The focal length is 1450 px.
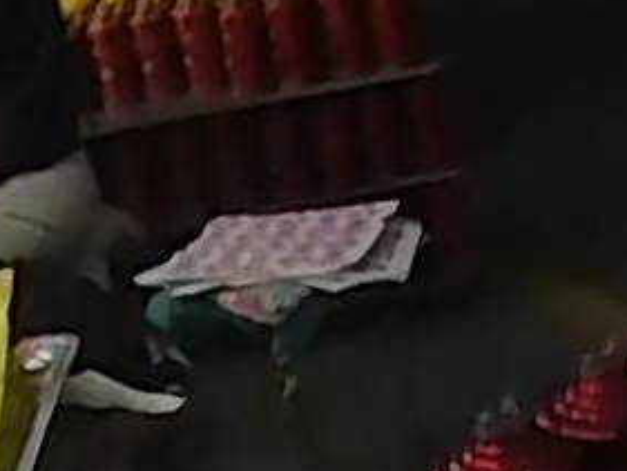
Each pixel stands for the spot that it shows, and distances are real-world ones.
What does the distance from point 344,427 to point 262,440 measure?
0.140 meters

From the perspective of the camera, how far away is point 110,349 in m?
2.020

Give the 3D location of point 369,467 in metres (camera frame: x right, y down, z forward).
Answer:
(0.090, 0.372, 2.343)

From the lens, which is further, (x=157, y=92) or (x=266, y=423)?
(x=157, y=92)

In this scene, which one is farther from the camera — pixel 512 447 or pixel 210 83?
pixel 210 83

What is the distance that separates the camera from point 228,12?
97.68 inches

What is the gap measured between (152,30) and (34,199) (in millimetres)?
463

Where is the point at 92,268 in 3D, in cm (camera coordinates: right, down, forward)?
(-35.0, 5.3, 231.3)

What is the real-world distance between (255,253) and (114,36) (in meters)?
0.596

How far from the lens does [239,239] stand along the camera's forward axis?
2.046m

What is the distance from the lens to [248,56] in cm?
249.5

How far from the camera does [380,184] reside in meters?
2.964

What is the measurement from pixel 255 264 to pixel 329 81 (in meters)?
0.664

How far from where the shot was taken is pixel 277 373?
210.1cm

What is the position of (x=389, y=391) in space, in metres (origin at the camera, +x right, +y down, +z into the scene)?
(0.118, 0.242, 2.261)

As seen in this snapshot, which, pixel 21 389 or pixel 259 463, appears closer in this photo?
pixel 21 389

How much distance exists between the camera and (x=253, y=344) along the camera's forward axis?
203.5cm

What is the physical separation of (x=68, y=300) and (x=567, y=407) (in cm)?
124.2

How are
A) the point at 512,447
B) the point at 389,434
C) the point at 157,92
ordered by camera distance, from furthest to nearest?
the point at 157,92, the point at 389,434, the point at 512,447

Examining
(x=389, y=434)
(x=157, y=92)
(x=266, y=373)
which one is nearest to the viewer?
(x=266, y=373)

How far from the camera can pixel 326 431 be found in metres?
2.251

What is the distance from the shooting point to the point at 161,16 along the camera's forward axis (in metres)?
2.412

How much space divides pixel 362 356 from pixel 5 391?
46.98 inches
